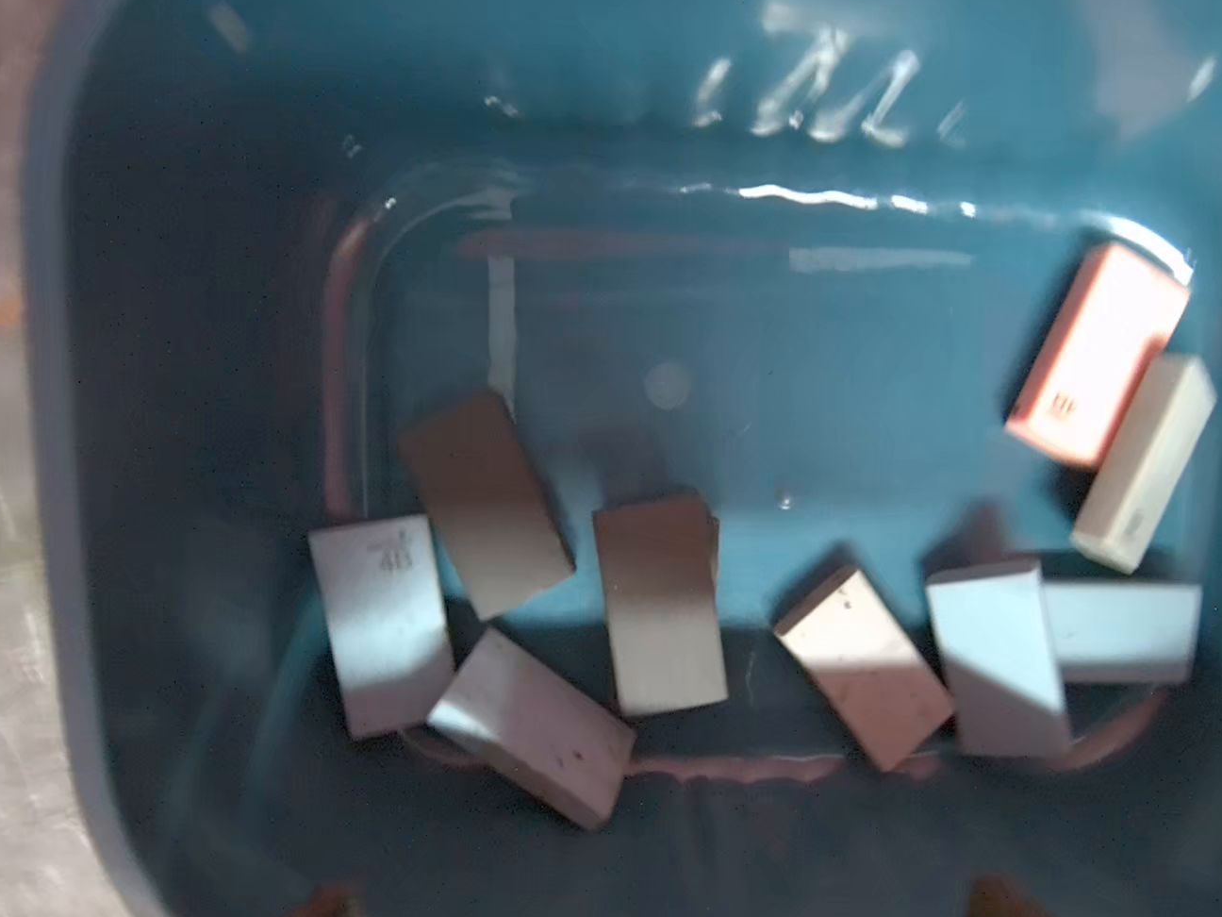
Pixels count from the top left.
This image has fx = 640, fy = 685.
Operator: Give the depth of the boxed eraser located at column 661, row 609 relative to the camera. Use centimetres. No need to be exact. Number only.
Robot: 14
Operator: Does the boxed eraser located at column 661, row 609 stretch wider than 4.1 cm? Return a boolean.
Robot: False
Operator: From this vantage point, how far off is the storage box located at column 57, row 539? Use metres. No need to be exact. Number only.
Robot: 0.09
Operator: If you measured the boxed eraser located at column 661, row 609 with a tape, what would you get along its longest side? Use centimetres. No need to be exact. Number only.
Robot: 4
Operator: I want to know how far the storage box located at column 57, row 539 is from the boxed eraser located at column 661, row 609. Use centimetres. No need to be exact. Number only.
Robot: 10
